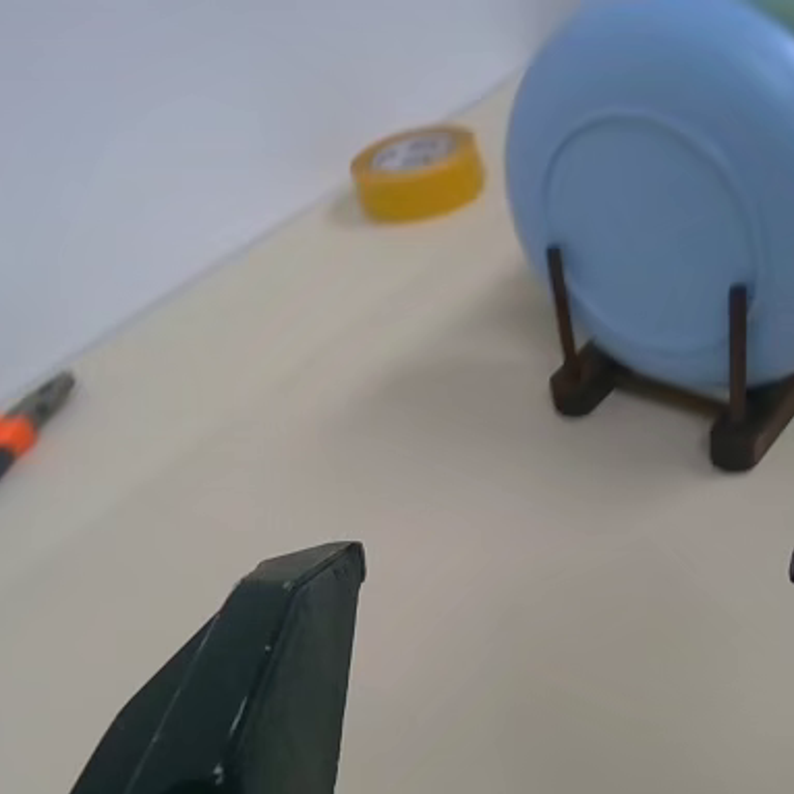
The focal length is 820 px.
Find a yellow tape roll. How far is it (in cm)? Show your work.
Pixel: (417, 171)
Edges: (355, 191), (482, 159)
Apparent span = √((482 − 355)² + (191 − 159)²) = 131 px
Physical span ≈ 9.8 cm
Distance = focal length × physical span ÷ apparent span = 820 × 9.8 ÷ 131 = 61.3 cm
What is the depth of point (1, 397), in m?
0.552
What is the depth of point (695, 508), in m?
0.353
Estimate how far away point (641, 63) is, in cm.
29.1
